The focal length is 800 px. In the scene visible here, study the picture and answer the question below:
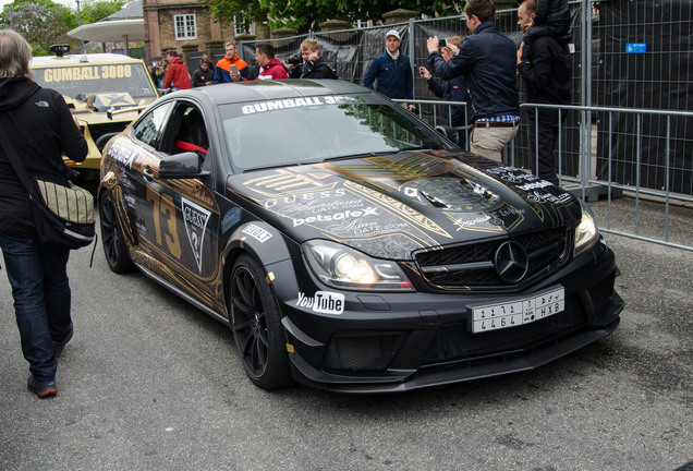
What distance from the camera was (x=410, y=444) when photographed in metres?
3.64

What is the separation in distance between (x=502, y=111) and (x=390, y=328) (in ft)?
11.9

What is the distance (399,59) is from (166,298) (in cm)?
569

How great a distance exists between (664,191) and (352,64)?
6.87 meters

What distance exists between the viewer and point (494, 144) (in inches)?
274

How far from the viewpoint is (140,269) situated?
6.55 m

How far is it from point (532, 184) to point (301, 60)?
29.2ft

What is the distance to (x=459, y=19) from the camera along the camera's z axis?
10.3 m

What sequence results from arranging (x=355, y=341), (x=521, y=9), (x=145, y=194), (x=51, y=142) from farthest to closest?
1. (x=521, y=9)
2. (x=145, y=194)
3. (x=51, y=142)
4. (x=355, y=341)

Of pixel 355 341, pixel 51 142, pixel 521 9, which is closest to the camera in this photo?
pixel 355 341

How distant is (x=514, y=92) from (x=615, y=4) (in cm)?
263

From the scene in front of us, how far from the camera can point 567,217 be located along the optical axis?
14.2 ft

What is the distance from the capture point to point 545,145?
7641 mm

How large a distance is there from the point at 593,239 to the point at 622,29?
16.7 feet

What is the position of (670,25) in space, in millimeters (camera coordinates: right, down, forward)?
(3362, -2176, 8250)

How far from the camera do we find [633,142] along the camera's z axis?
8258 mm

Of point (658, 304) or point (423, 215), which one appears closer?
point (423, 215)

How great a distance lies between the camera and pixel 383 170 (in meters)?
4.76

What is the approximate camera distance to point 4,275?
7.52m

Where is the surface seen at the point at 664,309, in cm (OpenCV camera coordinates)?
(209, 48, 523)

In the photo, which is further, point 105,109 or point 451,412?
point 105,109

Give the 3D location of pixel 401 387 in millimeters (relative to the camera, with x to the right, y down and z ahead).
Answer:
(260, 718, 3756)

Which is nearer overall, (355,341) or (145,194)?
(355,341)
